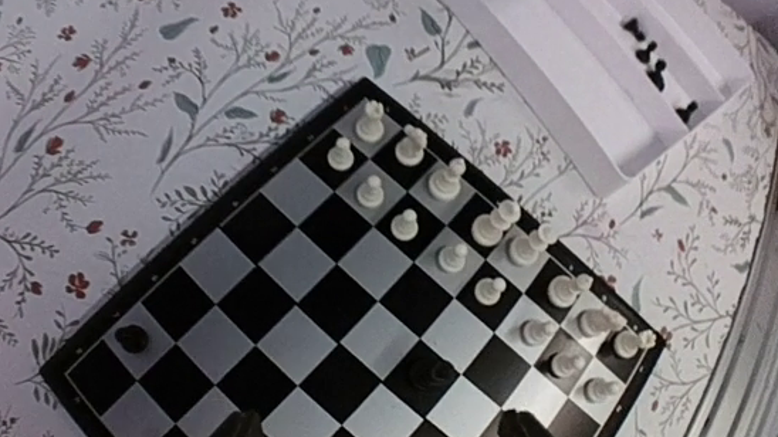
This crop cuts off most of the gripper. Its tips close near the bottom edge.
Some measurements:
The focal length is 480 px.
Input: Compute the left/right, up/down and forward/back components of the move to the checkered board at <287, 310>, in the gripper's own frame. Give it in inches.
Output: 2.0 to the left / 3.2 down / 5.6 forward
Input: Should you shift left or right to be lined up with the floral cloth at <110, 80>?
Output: left
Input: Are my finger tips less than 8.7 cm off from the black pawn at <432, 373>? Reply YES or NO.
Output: NO
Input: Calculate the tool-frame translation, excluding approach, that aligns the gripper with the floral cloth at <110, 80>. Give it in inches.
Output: 7.9 to the left / 1.0 up
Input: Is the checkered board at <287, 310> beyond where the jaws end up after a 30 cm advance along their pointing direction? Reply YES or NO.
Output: NO
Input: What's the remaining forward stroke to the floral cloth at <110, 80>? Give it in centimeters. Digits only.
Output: 25.7
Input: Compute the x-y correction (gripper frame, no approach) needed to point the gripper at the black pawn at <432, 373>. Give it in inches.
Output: 1.1 to the right / 4.4 down
